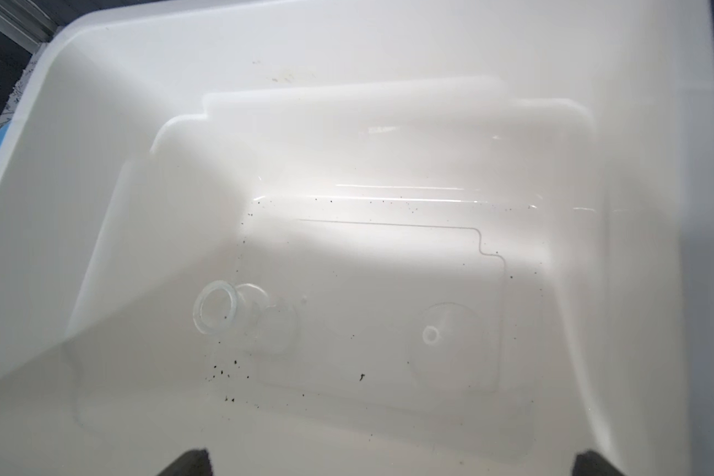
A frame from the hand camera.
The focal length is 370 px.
fingertips → the open cream box at column 53, row 226	246 mm.
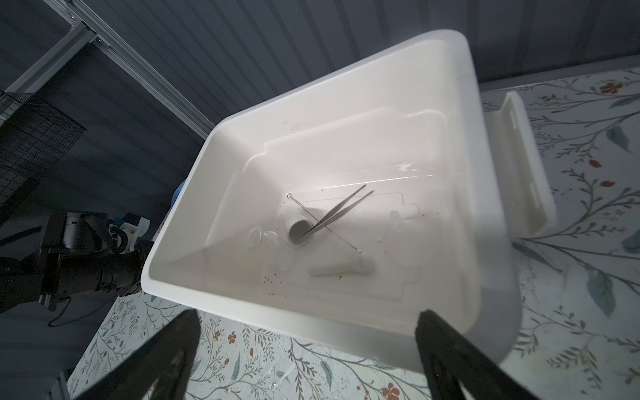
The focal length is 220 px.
fingertips → the white pestle at column 341, row 267	235 mm.
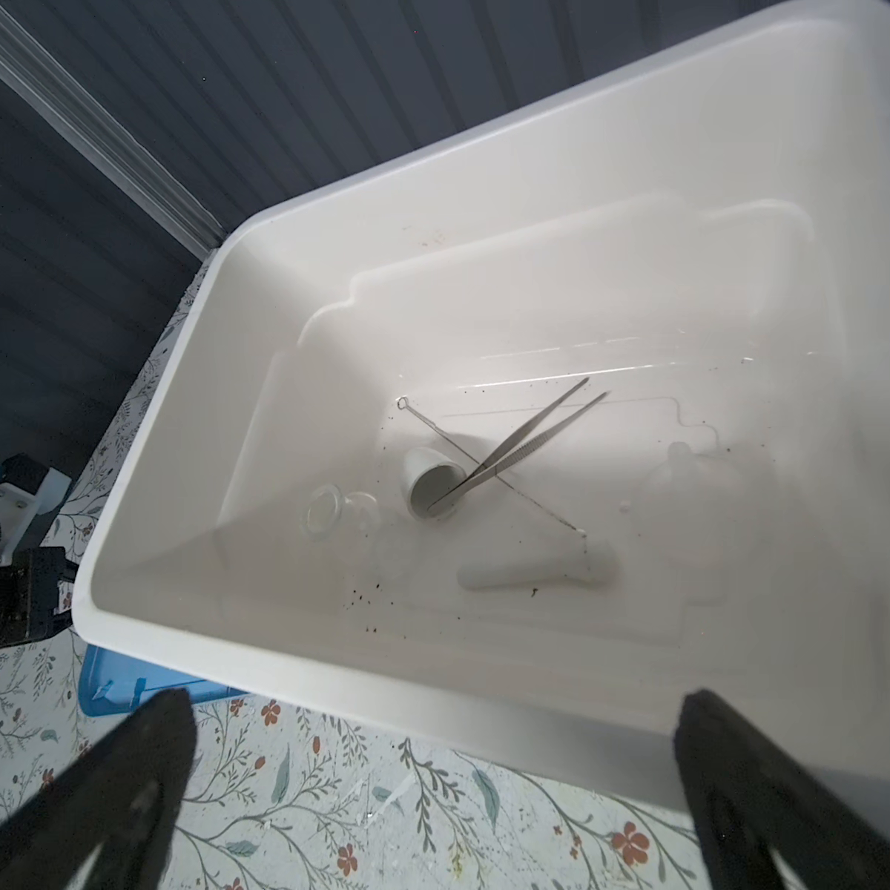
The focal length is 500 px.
fingertips → the small white mortar at column 427, row 477	246 mm.
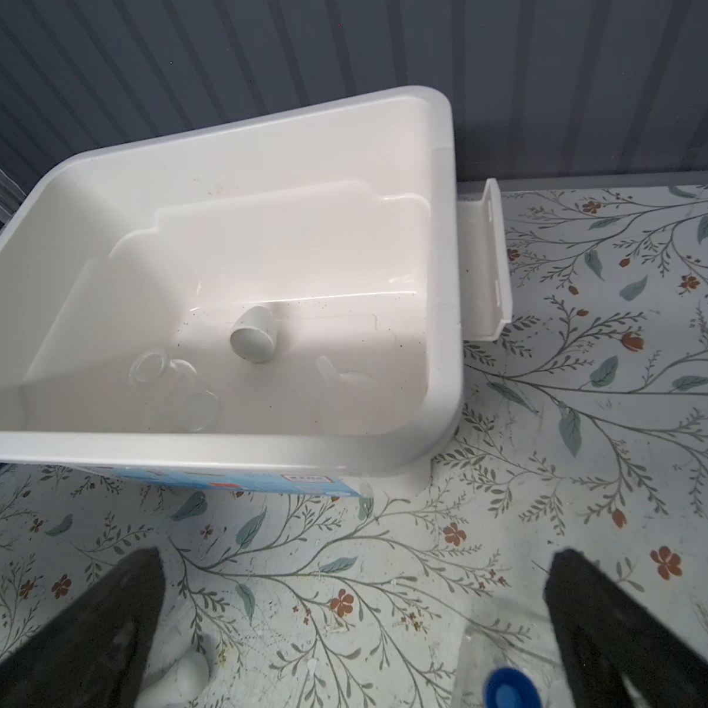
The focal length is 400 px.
fingertips → the small white mortar	336 mm.
